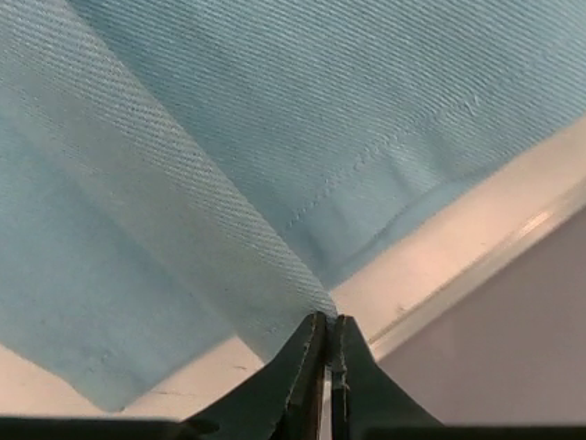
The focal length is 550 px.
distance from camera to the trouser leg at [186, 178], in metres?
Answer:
about 0.151 metres
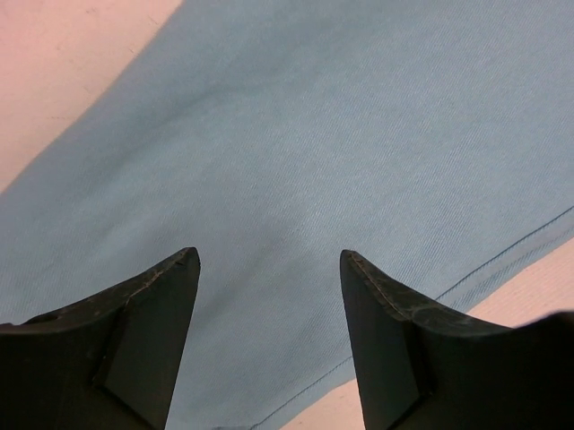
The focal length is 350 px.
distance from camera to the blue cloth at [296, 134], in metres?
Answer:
about 0.205 metres
